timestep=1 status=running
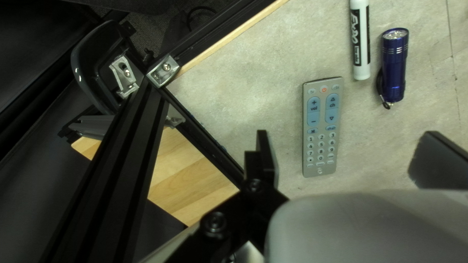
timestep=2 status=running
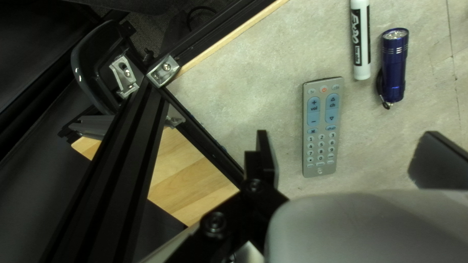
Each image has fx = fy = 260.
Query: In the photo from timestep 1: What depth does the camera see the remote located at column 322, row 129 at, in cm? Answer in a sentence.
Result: The remote located at column 322, row 129 sits about 33.6cm away.
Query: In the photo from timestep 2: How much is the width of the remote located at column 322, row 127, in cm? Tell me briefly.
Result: Close to 4.9cm.
